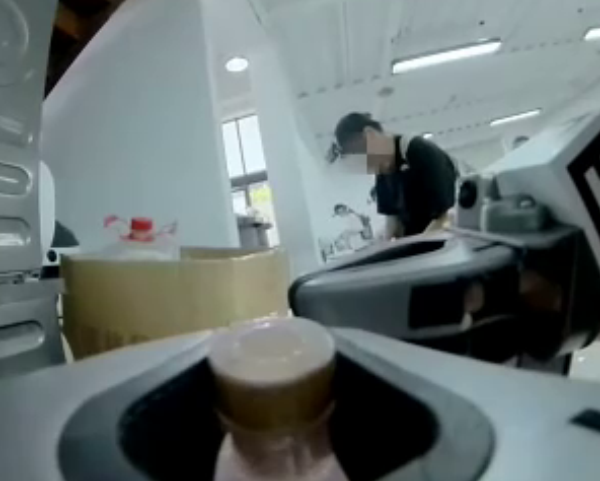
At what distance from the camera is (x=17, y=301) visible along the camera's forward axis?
39.0cm

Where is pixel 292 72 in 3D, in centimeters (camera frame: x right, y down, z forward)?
(-5.6, -173.1, 284.5)

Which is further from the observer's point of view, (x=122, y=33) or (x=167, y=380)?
(x=122, y=33)

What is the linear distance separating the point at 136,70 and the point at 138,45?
5.97 inches

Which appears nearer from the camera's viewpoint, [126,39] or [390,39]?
[126,39]

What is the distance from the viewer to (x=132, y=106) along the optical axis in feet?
4.106

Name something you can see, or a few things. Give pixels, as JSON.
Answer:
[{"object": "small bottle", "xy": [284, 473]}]

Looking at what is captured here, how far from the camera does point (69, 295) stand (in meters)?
0.726

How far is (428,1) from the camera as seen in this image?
6.554 feet

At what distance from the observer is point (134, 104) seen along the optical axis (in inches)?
49.16

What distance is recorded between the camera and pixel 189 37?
1206 millimetres

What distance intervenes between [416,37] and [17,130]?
329.4cm

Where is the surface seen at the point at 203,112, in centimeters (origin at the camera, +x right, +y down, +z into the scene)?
(-41.9, -54.9, 120.6)

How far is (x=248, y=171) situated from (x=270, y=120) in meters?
1.848

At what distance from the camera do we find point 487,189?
0.534ft

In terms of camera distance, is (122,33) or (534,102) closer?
(122,33)

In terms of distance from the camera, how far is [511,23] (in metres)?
2.410

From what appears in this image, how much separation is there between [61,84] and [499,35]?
13.588 ft
